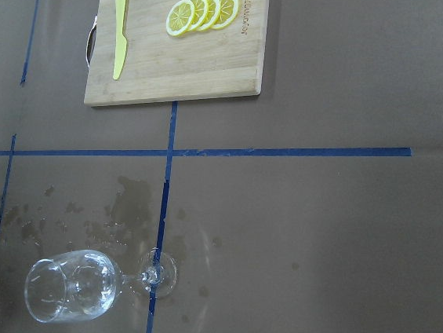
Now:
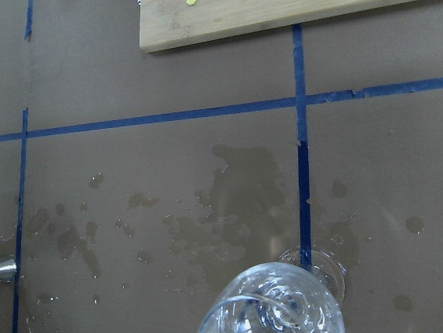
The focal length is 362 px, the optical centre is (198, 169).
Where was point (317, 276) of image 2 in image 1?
[158, 268]
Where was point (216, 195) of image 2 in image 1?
[115, 209]
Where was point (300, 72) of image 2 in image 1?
[172, 134]
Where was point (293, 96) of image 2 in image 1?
[166, 149]
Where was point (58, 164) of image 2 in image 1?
[29, 176]
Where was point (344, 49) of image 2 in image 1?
[197, 122]
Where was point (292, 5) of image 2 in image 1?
[169, 89]
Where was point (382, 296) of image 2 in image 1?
[193, 286]
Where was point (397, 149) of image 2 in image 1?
[214, 192]
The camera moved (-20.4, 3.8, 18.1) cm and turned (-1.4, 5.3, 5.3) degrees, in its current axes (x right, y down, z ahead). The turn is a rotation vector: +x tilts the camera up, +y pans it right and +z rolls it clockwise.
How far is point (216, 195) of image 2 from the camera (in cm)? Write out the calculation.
In image 1: (115, 209)
Lens distortion: small
Without the rotation = (115, 209) rotated by (1.4, -5.3, -5.3) degrees = (83, 210)
Shift in x = 83 − 216 = -133 px
Pixels from centre = 83 − 198 = -115 px
Depth = (focal length × move right − pixels from centre × move ahead) ÷ shift = (362 × (-20.4) − (-115) × 18.1) ÷ (-133) = (-7384.8 − (-2081.5)) ÷ (-133) = -5303.3 ÷ (-133) = 39.9 cm
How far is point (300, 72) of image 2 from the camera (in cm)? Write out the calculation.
In image 1: (172, 134)
Lens distortion: small
Without the rotation = (172, 134) rotated by (1.4, -5.3, -5.3) degrees = (134, 129)
Shift in x = 134 − 300 = -166 px
Pixels from centre = 134 − 198 = -64 px
Depth = (focal length × move right − pixels from centre × move ahead) ÷ shift = (362 × (-20.4) − (-64) × 18.1) ÷ (-166) = (-7384.8 − (-1158.4)) ÷ (-166) = -6226.4 ÷ (-166) = 37.5 cm
